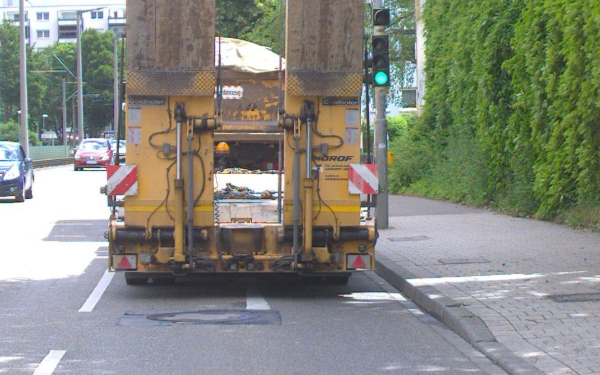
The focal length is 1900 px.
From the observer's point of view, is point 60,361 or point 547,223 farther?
point 547,223

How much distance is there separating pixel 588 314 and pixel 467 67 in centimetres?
2755

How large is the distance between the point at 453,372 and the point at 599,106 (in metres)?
15.1

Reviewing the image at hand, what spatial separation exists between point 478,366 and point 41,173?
110 ft

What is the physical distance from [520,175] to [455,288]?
1562 centimetres

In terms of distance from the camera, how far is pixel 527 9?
33374 mm

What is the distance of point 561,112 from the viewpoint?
2948 centimetres

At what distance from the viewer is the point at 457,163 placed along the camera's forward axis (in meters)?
41.1

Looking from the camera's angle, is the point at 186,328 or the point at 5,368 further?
the point at 186,328

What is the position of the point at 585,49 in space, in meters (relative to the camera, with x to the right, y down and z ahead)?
(4.18, -2.01, 27.85)

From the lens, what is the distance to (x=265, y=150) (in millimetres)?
29162

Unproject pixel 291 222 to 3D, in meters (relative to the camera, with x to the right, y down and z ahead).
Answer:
(-0.08, 0.33, 17.82)

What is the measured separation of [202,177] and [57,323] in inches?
88.7

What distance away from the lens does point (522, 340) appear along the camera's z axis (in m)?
14.3

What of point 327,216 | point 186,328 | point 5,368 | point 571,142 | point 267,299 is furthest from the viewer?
point 571,142

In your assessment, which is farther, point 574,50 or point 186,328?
point 574,50

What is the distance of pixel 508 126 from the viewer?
112 ft

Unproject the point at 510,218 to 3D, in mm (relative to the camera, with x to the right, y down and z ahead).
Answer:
(3469, 518, 31366)

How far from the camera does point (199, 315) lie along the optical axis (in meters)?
16.7

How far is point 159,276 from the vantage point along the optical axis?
693 inches

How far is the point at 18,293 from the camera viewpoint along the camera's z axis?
62.5 ft

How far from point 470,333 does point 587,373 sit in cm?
305

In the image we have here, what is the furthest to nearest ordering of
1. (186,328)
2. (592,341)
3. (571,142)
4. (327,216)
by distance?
1. (571,142)
2. (327,216)
3. (186,328)
4. (592,341)
